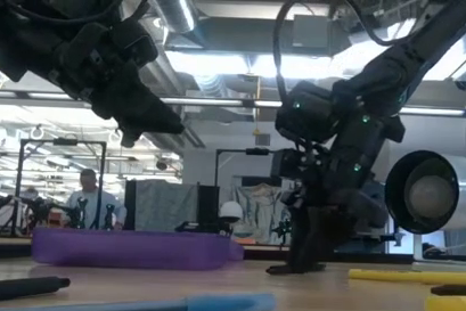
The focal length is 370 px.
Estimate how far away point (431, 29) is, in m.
0.442
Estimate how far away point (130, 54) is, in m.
0.438
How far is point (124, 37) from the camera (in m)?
0.422
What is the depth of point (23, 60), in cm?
41.9
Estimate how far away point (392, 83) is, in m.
0.425
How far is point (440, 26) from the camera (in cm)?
44.0
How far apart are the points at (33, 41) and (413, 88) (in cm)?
43.9
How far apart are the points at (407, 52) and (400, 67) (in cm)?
2.3
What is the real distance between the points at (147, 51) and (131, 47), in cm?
2.7
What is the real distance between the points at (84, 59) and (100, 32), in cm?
3.0
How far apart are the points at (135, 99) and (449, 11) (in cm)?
37.7
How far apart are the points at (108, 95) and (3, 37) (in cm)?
16.4
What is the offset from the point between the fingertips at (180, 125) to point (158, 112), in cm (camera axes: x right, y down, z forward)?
-1.9, -1.1, -1.9
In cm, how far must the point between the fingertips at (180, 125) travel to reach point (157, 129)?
3.1
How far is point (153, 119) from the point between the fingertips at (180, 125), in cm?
3.2
